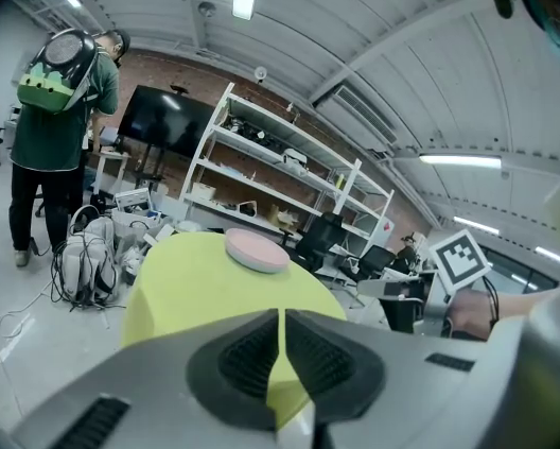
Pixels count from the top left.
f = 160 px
Quick one: depth of the surface at (x=385, y=188), in meters? Tell me briefly.
It's 3.25 metres away.
Checking: how far is the surface at (x=210, y=101) from my camera right now, in meters? Tell me briefly.
1.97 metres, roughly.
Please report the distance between the lens and the surface at (x=189, y=132). (in meters) Tell me briefly.
1.66 metres or so.
what is distance between the surface at (x=307, y=265) and the surface at (x=356, y=225)
(in meters) Tell me briefly.
Close to 1.92 metres.
Distance of the surface at (x=307, y=265) from the lens, in meters? Tell me briefly.
Looks like 1.67 metres.
